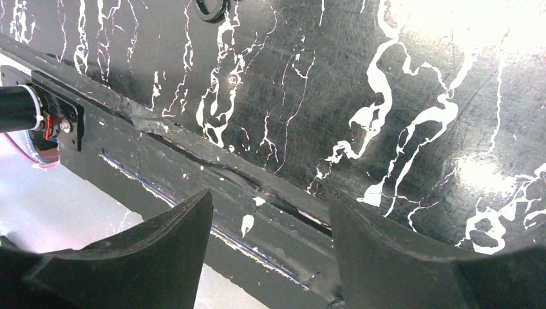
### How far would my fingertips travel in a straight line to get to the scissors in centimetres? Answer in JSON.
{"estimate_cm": 17.9}

